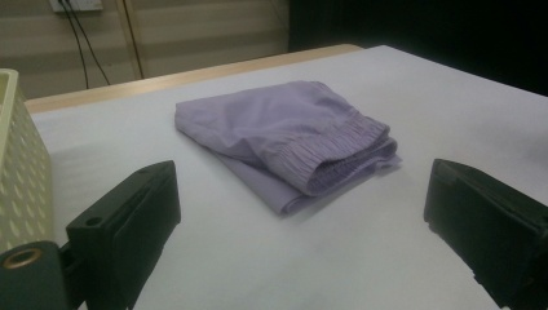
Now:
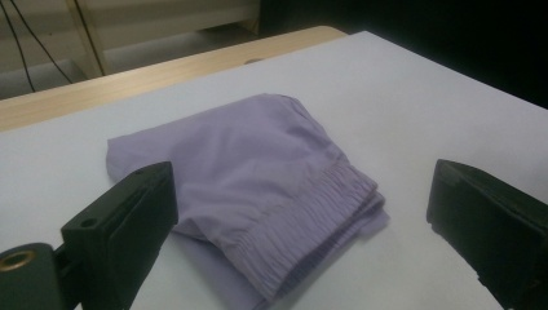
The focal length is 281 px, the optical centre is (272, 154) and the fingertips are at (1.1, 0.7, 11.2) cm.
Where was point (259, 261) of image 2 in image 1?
[296, 161]
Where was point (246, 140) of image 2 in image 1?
[283, 105]
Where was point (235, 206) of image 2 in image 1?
[277, 134]
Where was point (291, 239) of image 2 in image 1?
[320, 150]
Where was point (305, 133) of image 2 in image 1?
[331, 102]
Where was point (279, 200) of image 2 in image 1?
[310, 134]
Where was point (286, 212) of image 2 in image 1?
[316, 139]
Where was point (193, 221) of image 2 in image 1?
[245, 140]
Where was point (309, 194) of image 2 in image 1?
[334, 133]
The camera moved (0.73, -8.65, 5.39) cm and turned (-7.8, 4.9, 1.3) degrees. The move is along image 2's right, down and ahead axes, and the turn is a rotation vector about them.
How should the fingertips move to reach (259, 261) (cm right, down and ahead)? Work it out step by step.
In image 1: (296, 161)
Lens distortion: small
Without the rotation = (296, 161) rotated by (7.8, -4.9, -1.3) degrees = (272, 122)
Shift in y = 122 - 261 = -139 px
Pixels from centre = 122 - 154 = -32 px
Depth = (focal length * move down - pixels from centre * move ahead) / shift = (281 * (-8.65) - (-32) * 5.39) / (-139) = (-2430.65 - (-172.48)) / (-139) = -2258.17 / (-139) = 16.2 cm
Right of the camera = (x - centre x) * depth / focal length = (259 - 272) * 16.2 / 281 = -0.7 cm
Down from the camera = (y - centre y) * depth / focal length = (261 - 154) * 16.2 / 281 = 6.2 cm
Offset = (right, down, depth) - fingertips = (-0.7, 6.2, 16.2) - (1.1, 0.7, 11.2) = (-1.8, 5.5, 5.0) cm
Would closing now pinch that exact spot? no
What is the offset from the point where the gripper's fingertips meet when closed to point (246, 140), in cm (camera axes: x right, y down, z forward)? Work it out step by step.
In image 1: (283, 105)
Lens distortion: small
Without the rotation = (283, 105) rotated by (7.8, -4.9, -1.3) degrees = (257, 64)
Shift in y = 64 - 140 = -76 px
Pixels from centre = 64 - 154 = -90 px
Depth = (focal length * move down - pixels from centre * move ahead) / shift = (281 * (-8.65) - (-90) * 5.39) / (-76) = (-2430.65 - (-485.1)) / (-76) = -1945.55 / (-76) = 25.6 cm
Right of the camera = (x - centre x) * depth / focal length = (246 - 272) * 25.6 / 281 = -2.4 cm
Down from the camera = (y - centre y) * depth / focal length = (140 - 154) * 25.6 / 281 = -1.3 cm
Offset = (right, down, depth) - fingertips = (-2.4, -1.3, 25.6) - (1.1, 0.7, 11.2) = (-3.5, -2.0, 14.4) cm
Would closing now pinch that exact spot? no
